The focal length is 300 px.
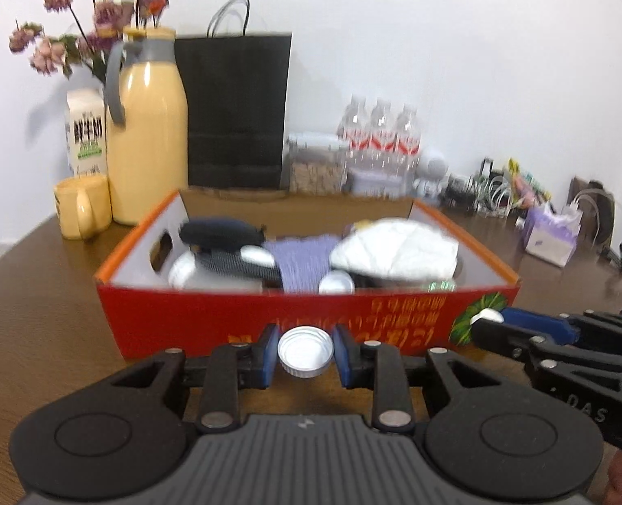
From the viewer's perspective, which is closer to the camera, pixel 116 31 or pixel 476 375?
pixel 476 375

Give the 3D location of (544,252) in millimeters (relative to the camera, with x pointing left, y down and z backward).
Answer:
(-448, -2, -458)

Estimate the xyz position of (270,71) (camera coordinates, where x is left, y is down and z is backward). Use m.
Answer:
(0.072, -0.327, -0.476)

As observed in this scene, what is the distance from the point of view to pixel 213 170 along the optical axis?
54.3 centimetres

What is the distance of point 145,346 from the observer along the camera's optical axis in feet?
0.608

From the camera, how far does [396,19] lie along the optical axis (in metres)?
0.542

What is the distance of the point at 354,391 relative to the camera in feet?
0.651

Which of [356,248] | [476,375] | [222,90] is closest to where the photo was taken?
[476,375]

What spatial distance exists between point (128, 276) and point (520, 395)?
0.779 ft

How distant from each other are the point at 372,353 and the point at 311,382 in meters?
0.114

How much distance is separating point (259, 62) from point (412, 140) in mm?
378

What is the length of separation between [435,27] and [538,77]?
0.401 m

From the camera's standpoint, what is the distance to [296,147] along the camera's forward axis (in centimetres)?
53.6

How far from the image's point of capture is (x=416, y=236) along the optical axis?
0.268 metres

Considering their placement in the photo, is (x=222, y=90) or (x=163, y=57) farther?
(x=222, y=90)

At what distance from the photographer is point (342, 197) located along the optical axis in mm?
394

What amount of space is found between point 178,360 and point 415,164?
2.289ft

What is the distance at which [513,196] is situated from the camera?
706mm

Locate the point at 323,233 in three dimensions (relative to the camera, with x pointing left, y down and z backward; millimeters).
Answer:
(-17, -26, -413)

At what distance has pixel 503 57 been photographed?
59.7 centimetres

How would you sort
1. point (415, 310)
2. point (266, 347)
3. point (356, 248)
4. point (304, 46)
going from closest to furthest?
point (266, 347) < point (415, 310) < point (356, 248) < point (304, 46)

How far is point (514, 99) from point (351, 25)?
0.518 m

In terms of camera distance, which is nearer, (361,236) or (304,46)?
(361,236)
